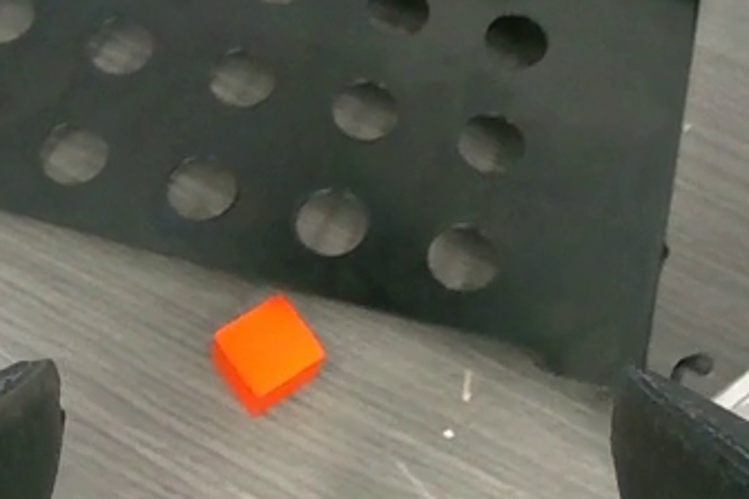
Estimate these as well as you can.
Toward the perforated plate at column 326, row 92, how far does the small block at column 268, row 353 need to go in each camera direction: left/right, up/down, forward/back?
1.6 cm to the right, 8.5 cm up, 3.5 cm forward.
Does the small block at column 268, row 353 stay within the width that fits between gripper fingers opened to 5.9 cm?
Yes.
